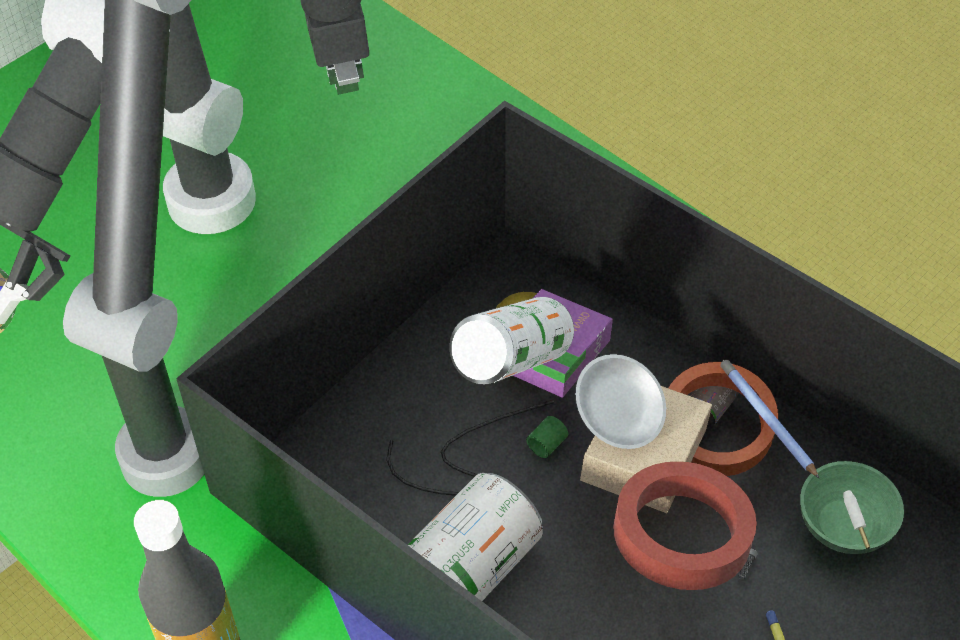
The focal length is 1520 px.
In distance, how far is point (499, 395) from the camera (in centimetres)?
137.3

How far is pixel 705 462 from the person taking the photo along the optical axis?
1274 millimetres

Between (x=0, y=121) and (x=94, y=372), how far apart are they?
0.361 metres

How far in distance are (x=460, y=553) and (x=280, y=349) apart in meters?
0.234

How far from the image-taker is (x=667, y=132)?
8.855 feet

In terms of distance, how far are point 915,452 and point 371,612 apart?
474mm

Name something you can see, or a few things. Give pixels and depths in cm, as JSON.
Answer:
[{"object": "bowl", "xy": [621, 401], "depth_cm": 124.2}]

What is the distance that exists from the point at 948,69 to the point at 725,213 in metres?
0.563

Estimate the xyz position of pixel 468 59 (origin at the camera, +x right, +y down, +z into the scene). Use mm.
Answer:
(-12, -283, 1651)

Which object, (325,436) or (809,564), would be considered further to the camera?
(325,436)

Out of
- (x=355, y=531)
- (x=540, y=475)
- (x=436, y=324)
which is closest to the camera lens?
(x=355, y=531)

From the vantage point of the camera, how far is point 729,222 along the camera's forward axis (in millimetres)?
2566

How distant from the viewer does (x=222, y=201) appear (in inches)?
58.28

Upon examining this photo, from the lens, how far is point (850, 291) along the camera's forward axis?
2470 mm

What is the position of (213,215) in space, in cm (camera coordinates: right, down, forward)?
(-25.9, -10.1, 147.7)

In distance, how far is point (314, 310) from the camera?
1.285m

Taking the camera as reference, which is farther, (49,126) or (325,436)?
(325,436)

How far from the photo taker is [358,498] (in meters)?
1.309
